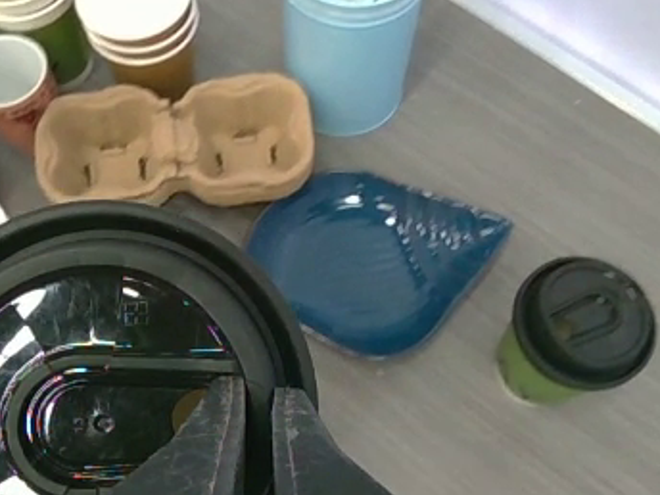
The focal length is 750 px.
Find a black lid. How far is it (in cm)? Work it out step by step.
Pixel: (586, 325)
Edges: (515, 323), (655, 323)
Size in the image = 655 - 515 = 140 px
Physical size ≈ 8.4 cm
Depth = focal length * physical size / size in the image = 750 * 8.4 / 140 = 45.0 cm
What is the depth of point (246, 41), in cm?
69.1
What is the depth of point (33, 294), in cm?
14.8
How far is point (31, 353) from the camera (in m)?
0.147
